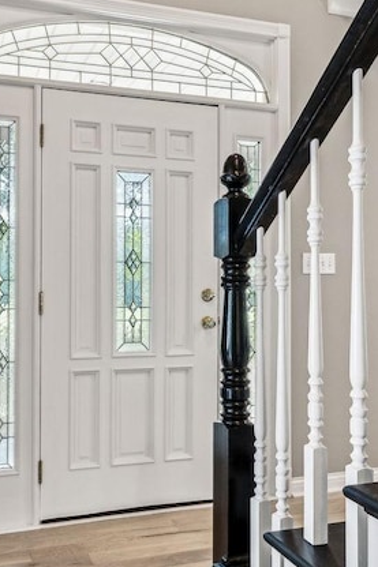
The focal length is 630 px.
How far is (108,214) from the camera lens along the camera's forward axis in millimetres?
2866

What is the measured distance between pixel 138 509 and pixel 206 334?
0.88 m

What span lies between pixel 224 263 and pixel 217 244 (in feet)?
0.18

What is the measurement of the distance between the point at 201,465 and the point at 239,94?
1.85 m

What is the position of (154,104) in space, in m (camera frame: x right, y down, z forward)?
(-0.17, -0.85, 2.95)

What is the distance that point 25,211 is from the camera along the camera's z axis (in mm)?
2712

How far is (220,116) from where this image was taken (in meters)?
3.09

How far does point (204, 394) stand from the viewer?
3.06m

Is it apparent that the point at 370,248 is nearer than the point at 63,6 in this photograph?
No

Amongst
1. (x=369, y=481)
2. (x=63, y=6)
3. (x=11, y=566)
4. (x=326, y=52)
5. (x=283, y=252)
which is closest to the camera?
(x=369, y=481)

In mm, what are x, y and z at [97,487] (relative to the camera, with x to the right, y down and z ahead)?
(-427, 939, 2854)

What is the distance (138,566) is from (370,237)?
6.55 ft

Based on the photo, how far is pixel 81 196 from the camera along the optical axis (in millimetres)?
2814

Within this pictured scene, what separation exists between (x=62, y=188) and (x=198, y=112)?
78 cm

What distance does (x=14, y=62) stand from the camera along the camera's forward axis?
8.99 ft

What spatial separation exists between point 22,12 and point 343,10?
5.49 feet

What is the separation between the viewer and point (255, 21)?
10.3 ft

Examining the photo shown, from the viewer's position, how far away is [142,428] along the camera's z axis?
2953 mm

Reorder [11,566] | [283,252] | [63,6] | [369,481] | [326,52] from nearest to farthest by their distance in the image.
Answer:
[369,481], [283,252], [11,566], [63,6], [326,52]

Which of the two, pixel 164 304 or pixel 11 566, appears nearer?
pixel 11 566

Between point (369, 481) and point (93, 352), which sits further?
point (93, 352)

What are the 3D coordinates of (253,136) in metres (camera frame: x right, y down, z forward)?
(0.31, -0.73, 3.18)

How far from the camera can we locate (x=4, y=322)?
8.83ft
